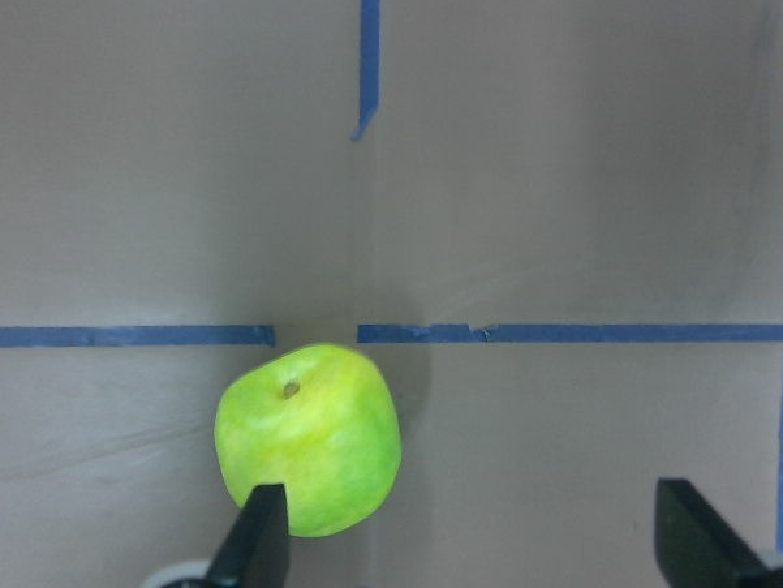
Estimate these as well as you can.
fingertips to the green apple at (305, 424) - 4.2 inches.
